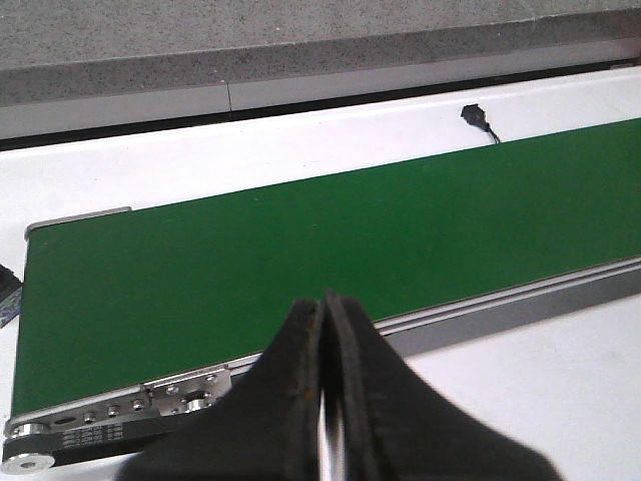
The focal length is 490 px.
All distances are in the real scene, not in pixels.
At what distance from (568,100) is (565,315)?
332 millimetres

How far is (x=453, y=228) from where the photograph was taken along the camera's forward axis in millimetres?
409

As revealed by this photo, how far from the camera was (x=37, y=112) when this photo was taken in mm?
526

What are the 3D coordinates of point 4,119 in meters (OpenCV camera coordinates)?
(-0.332, -0.105, 0.522)

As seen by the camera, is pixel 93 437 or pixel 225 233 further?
pixel 225 233

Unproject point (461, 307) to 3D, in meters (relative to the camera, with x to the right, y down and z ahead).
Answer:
(0.104, 0.064, 0.368)

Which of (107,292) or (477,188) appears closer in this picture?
(107,292)

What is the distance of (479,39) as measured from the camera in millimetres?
591

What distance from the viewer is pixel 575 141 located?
48.9 centimetres

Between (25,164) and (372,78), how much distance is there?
1.319 ft

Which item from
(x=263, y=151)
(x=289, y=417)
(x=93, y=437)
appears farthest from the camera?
(x=263, y=151)

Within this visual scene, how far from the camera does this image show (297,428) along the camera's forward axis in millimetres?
62

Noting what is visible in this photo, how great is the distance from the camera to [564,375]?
0.411m

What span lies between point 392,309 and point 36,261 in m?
0.264

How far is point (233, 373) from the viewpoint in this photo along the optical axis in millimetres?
330

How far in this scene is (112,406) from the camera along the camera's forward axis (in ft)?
1.006

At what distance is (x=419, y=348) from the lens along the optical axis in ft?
1.334

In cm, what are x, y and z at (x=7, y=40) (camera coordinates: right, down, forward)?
(-32.1, -18.4, 50.9)

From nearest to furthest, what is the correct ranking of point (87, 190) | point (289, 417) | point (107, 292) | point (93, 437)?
point (289, 417) < point (93, 437) < point (107, 292) < point (87, 190)

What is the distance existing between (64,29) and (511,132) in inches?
20.34

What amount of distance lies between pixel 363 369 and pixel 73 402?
0.929 feet

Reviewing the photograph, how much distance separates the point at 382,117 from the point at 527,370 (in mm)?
336

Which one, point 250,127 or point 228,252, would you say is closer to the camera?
point 228,252
